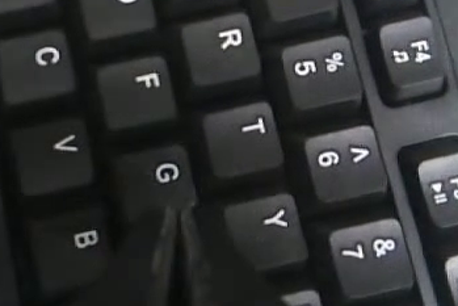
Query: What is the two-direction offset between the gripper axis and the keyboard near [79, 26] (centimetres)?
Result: Left: 2.0cm and up: 4.2cm
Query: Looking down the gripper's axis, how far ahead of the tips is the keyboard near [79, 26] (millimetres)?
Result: 30mm
